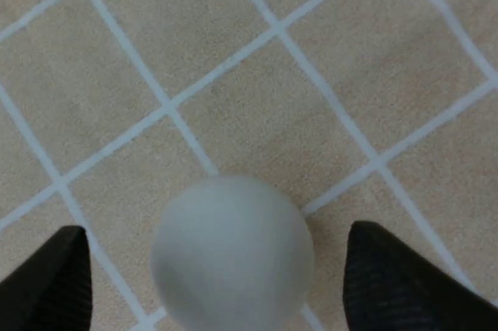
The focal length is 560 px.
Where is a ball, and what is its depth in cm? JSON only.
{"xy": [232, 243], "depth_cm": 12.2}
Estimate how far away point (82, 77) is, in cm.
16.6
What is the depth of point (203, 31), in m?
0.16
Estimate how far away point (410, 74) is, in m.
0.16
